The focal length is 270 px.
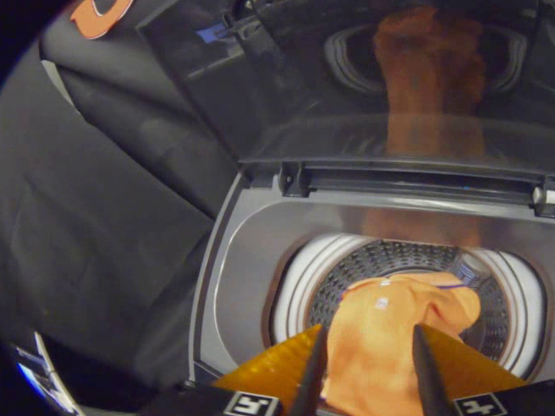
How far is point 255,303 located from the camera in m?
0.26

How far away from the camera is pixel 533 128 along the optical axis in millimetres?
116

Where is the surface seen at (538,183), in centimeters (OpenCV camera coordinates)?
(18.7, -2.5, 13.1)

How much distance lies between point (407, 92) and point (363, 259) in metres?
0.19

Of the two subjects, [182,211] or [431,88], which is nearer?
[431,88]

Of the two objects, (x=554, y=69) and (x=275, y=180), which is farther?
(x=275, y=180)

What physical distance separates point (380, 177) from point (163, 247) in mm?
970

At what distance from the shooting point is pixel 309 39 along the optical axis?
138 millimetres

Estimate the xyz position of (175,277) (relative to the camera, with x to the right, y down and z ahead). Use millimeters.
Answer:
(-465, 320, 1083)

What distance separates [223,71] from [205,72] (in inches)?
0.77

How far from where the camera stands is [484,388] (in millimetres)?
54

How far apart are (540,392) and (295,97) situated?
0.23m

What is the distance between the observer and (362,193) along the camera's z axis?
22.0cm

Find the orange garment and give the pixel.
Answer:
(381,353)

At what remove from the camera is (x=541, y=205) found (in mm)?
128

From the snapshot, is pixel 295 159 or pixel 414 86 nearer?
pixel 414 86

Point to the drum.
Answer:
[495,311]

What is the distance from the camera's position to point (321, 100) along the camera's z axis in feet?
0.60

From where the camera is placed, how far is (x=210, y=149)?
0.88 metres
